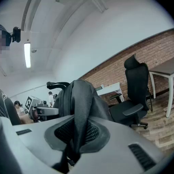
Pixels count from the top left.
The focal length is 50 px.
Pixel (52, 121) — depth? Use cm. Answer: 6.0 centimetres
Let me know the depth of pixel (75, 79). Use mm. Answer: 2059 millimetres
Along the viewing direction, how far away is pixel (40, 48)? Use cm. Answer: 139.0 centimetres
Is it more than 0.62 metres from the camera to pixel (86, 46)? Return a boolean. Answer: true
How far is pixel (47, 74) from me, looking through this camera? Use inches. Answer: 108.0 inches
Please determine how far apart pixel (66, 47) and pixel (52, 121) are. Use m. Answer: 2.571 metres
